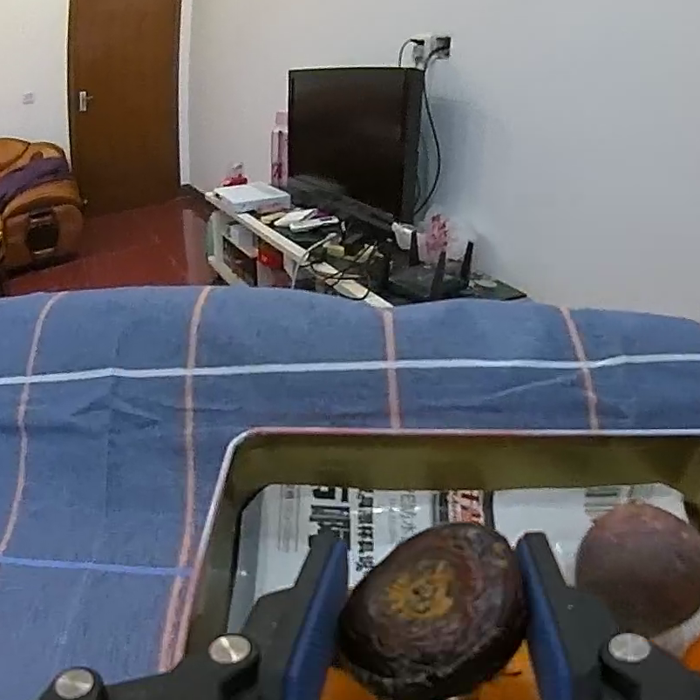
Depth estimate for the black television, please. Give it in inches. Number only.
57.3

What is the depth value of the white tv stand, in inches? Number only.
79.1

